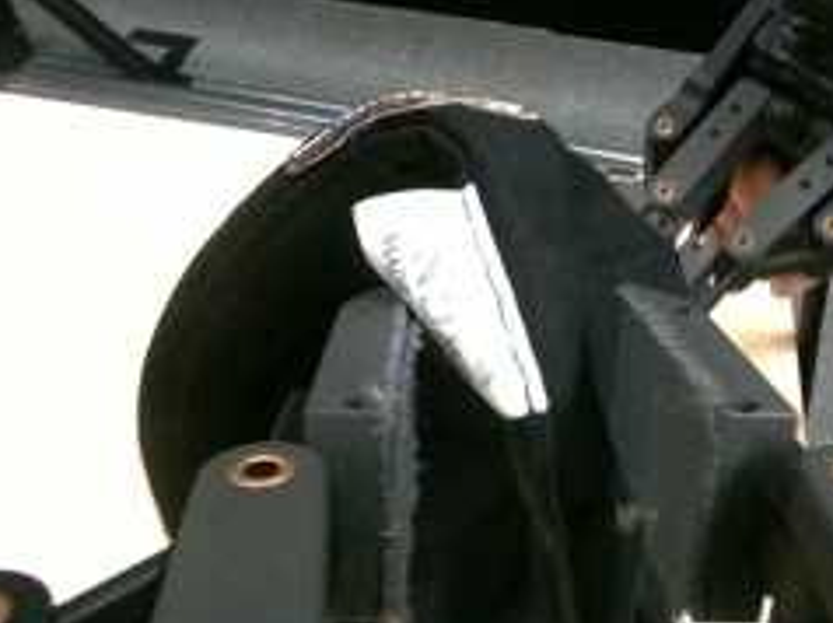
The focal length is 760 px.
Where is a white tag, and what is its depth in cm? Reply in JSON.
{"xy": [425, 236], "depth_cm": 9.5}
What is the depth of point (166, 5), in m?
1.557
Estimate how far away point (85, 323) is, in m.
0.368
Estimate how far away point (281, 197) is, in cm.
10.1
